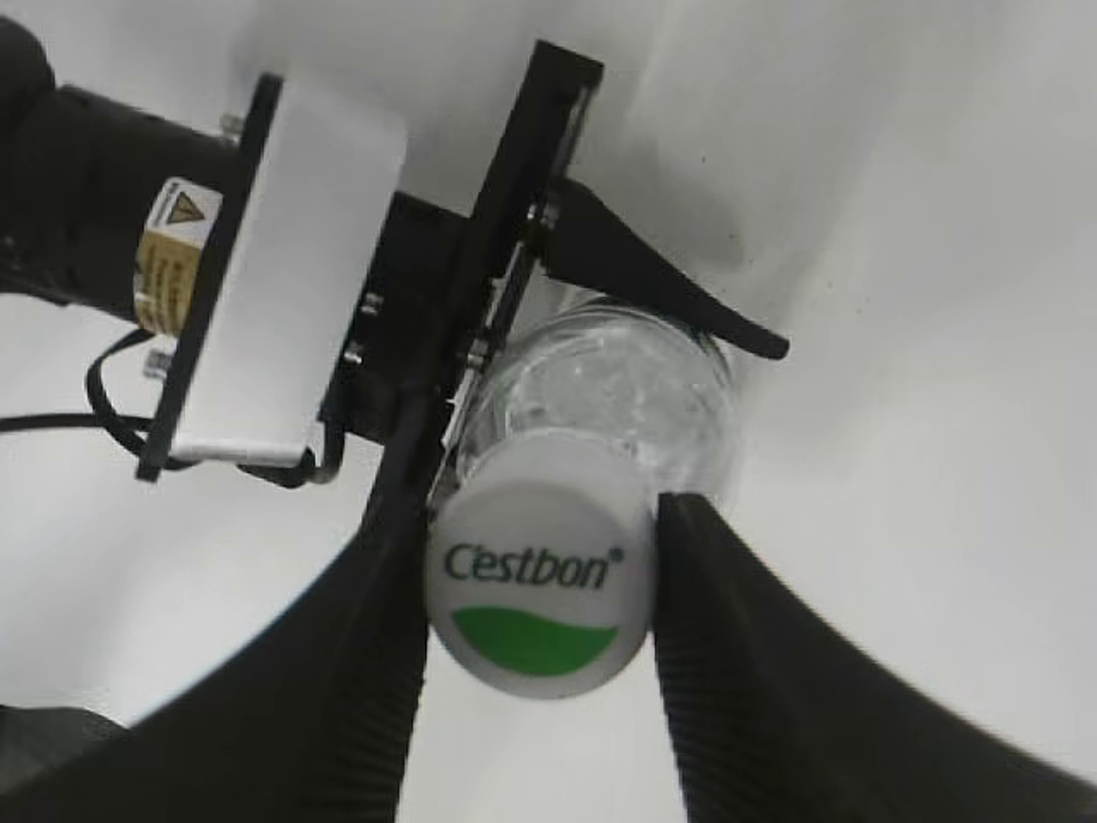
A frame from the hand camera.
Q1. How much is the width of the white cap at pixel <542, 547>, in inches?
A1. 1.1

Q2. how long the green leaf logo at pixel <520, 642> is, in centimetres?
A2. 1.8

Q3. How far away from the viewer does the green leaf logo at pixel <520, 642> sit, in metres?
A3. 0.107

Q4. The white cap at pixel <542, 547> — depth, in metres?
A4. 0.105

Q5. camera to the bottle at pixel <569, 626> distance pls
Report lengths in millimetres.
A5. 106

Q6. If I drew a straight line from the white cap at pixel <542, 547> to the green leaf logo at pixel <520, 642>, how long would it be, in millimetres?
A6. 13

